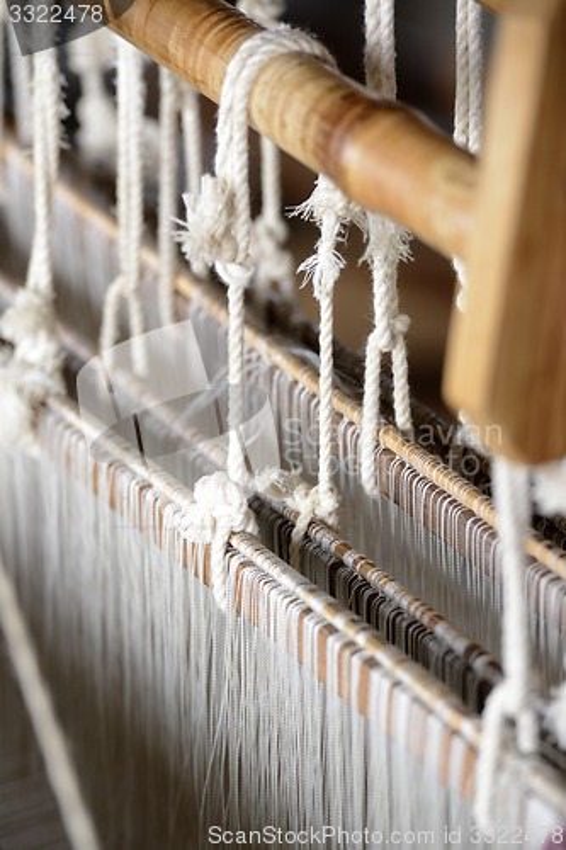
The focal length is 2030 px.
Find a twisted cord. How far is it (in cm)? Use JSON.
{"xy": [512, 641], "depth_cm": 72.9}
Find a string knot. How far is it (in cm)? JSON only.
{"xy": [218, 524], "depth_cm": 88.3}
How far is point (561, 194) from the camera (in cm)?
66.6
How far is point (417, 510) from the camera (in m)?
0.924
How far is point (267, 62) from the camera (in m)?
0.800
